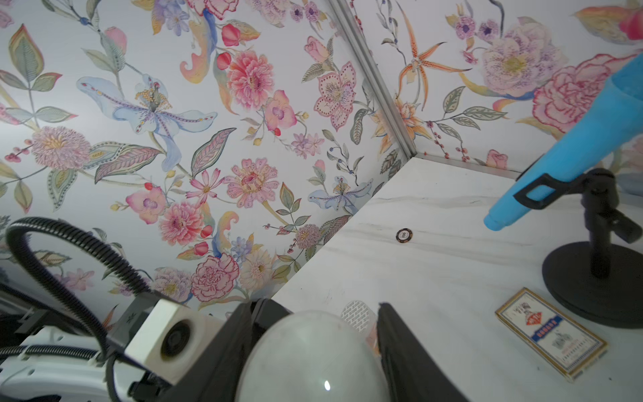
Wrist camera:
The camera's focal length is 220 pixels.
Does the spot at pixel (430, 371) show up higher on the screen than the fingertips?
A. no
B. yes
A. no
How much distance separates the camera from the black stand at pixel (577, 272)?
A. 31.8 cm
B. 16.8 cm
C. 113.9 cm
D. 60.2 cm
A. 31.8 cm
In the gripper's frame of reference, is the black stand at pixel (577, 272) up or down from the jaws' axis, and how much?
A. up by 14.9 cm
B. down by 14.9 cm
B. down by 14.9 cm
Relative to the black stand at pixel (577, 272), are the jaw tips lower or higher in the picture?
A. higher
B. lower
B. lower
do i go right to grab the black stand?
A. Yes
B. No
A. Yes
